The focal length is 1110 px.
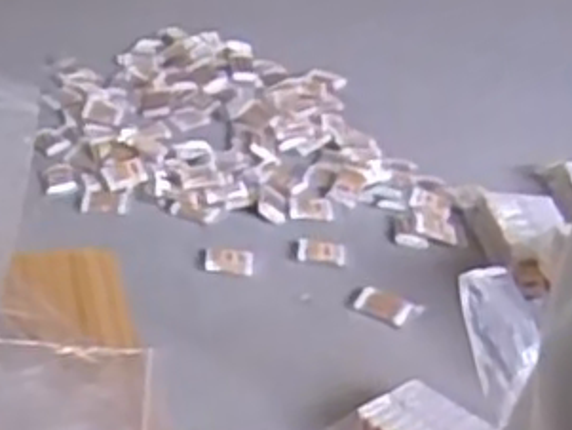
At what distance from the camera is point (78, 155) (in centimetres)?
214.6

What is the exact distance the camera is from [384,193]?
212.0cm

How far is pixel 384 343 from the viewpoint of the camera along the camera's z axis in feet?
5.633

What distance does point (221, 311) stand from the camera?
1.732 metres

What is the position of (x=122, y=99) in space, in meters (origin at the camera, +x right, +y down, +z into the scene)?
(-0.358, -0.252, 2.396)

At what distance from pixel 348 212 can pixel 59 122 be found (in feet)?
2.172

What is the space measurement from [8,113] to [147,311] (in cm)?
118.1

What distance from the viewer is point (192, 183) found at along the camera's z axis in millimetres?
2077

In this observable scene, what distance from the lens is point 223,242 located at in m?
1.937

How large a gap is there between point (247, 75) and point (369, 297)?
2.978 ft

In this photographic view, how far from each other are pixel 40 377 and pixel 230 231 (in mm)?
1287

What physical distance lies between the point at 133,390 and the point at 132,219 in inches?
49.84

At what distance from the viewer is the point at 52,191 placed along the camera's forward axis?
2029mm

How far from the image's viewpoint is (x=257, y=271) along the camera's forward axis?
74.12 inches

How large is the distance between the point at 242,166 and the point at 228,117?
0.258m

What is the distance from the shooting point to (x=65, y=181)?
2.051m

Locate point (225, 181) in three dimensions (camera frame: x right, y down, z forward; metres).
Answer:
(-0.116, -0.063, 2.089)

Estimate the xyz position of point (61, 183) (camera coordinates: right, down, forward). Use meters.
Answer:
(-0.421, -0.059, 2.048)
